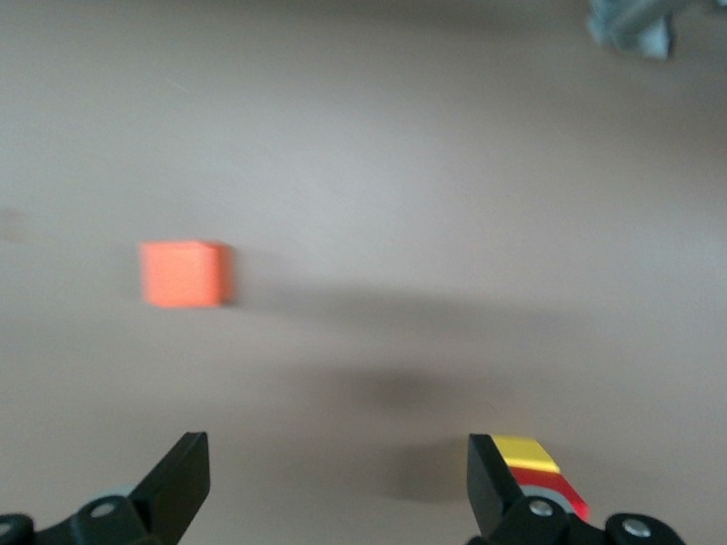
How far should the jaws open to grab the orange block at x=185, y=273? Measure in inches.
2.1 in
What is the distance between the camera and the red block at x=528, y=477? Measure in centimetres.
35.7 cm
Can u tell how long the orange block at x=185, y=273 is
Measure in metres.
0.084 m
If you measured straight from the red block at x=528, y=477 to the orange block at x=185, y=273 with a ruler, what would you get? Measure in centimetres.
32.4 cm
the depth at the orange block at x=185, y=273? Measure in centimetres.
35.1 cm
